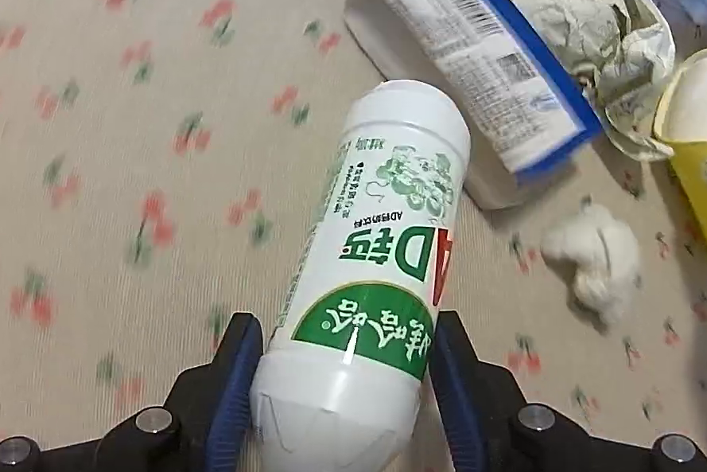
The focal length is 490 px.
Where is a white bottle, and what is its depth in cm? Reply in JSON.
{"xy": [363, 255], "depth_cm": 9.9}
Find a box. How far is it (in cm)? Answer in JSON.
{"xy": [475, 72], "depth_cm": 15.4}
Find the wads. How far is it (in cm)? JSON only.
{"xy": [594, 267], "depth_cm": 15.8}
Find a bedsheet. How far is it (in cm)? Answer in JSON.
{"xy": [109, 111], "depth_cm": 13.8}
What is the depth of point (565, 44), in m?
0.190
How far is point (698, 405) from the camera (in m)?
0.167
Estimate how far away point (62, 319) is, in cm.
11.4
